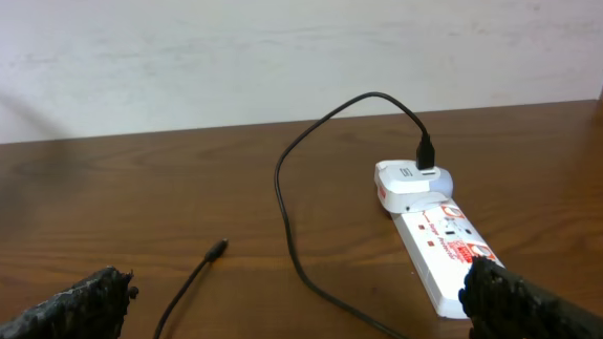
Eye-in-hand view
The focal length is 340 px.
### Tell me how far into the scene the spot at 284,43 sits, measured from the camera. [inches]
Relative to the camera, the spot at 284,43 sits at a depth of 21.9 in.

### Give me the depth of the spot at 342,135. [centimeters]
Relative to the camera, the spot at 342,135 sits at a depth of 56.5 cm.

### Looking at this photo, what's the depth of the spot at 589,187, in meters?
The z-distance from the camera to the spot at 589,187 is 0.412 m.

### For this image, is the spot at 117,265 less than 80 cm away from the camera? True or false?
true

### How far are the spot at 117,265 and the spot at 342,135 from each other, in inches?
A straight line from the spot at 117,265 to the spot at 342,135 would be 14.7 in long.

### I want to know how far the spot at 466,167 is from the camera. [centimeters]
From where the picture was taken, the spot at 466,167 is about 46.4 cm away.

